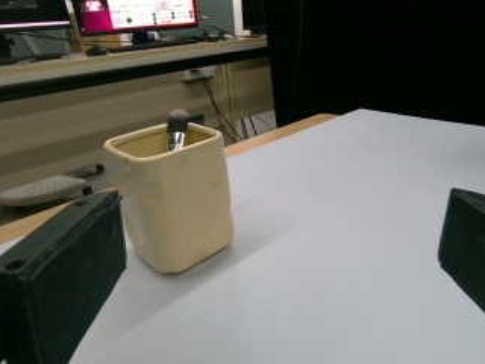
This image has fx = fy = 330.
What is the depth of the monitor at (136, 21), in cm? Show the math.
Physical size ≈ 61.9 cm
Edges: (76, 21), (197, 21)
Size in the image = 197 − 76 = 121 px
Distance from the camera = focal length × physical size ÷ size in the image = 330 × 61.9 ÷ 121 = 168.8 cm
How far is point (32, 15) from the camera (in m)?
1.453
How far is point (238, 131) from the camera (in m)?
1.936
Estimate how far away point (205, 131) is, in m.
0.285
